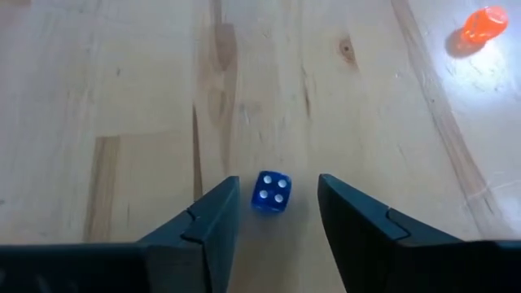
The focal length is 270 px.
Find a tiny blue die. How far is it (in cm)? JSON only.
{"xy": [270, 192], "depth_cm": 10.2}
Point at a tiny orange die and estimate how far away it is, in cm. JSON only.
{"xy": [484, 24], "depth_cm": 14.7}
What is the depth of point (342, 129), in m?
0.128
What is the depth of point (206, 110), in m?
0.127
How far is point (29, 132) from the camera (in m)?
0.118
